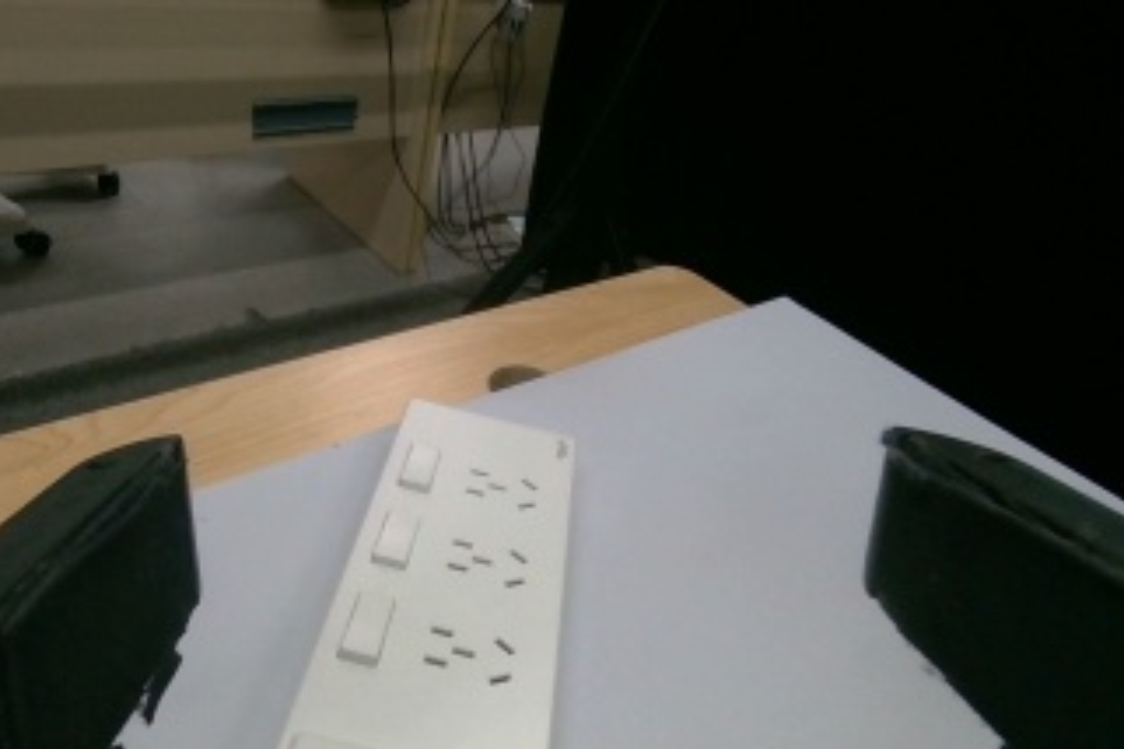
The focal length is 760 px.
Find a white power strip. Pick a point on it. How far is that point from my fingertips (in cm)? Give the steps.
Where the fingertips would meet: pixel (517, 470), depth ≈ 11.4 cm
White power strip: pixel (425, 628), depth ≈ 27.6 cm
Ahead = object depth − fingertip depth = 27.6 − 11.4 = 16.2 cm
Right of the fingertips ≈ -2.0 cm
Down from the fingertips ≈ 6.8 cm
Total distance = √(ahead² + right² + down²) = √(16.2² + (-2.0)² + 6.8²) = 17.7 cm
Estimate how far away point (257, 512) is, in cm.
33.7
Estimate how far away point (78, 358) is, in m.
1.375
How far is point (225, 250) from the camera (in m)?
1.752
